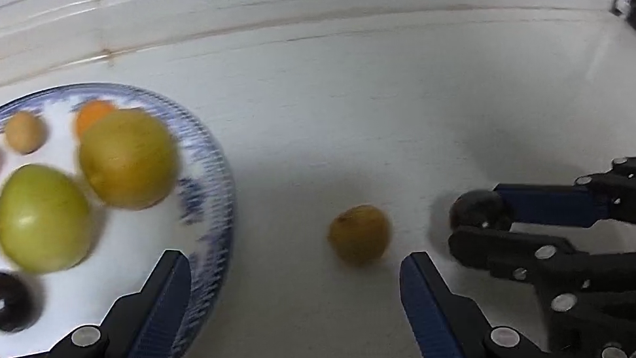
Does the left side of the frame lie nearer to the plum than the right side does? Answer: no
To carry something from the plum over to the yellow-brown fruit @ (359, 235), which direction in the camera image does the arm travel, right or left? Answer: left
